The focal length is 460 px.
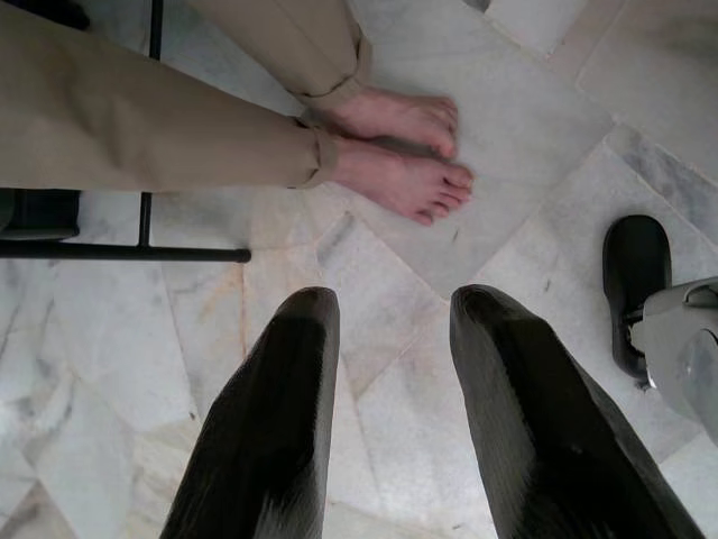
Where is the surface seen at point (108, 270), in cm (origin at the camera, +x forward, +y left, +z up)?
(90.3, 50.4, -0.1)

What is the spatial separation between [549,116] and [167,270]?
2.265 ft

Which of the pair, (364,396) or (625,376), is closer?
(625,376)

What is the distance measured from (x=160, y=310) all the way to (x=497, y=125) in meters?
0.674

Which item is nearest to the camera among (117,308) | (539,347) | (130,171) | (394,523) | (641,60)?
(539,347)

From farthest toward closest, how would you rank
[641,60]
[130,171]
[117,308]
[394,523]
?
1. [117,308]
2. [394,523]
3. [641,60]
4. [130,171]

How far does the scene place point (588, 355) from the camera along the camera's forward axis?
1.958ft

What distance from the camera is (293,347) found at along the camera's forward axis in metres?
0.070

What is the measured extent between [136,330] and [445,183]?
25.90 inches

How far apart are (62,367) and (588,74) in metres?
1.104

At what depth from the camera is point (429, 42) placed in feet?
2.106

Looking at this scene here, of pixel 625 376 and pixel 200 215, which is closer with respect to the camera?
pixel 625 376

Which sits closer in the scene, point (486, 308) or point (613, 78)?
point (486, 308)

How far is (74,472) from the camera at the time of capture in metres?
0.969

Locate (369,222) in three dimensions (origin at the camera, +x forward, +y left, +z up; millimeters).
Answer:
(691, -12, 70)

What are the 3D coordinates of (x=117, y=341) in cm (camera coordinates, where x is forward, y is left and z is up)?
(90.6, 48.8, -14.4)

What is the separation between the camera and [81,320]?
3.072 feet

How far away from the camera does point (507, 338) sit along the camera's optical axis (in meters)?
0.070

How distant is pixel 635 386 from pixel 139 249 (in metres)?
0.679

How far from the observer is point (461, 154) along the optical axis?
2.081 feet

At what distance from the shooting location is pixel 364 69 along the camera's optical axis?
527 millimetres

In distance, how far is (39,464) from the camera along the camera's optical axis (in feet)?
3.301

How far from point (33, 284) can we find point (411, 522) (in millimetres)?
906
